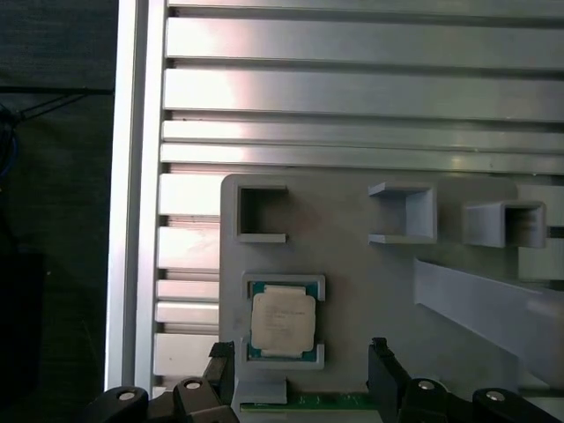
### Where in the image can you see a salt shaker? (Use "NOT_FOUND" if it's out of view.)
NOT_FOUND

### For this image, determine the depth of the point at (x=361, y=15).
10.4 inches

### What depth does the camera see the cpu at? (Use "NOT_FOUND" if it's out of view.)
9.3 inches

